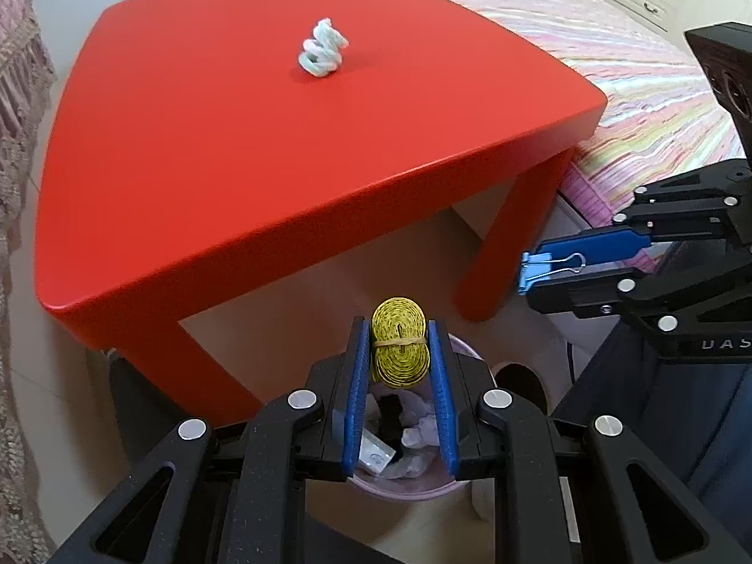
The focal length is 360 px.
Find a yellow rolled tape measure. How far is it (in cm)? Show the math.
Location: (398, 344)
Edge pixels: (399, 296), (401, 389)
Apparent size = sqrt((401 - 399)^2 + (389 - 296)^2) = 93 px
Actual size ≈ 3.2 cm
Distance = focal length * actual size / apparent size = 360 * 3.2 / 93 = 12.4 cm
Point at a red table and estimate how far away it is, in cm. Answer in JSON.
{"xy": [277, 149], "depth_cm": 19.8}
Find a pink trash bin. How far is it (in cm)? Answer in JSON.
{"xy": [424, 482], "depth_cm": 42.6}
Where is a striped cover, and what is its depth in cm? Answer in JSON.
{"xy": [600, 38], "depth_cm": 75.7}
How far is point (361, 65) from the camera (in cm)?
27.6
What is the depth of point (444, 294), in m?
0.700
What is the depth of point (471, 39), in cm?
35.6
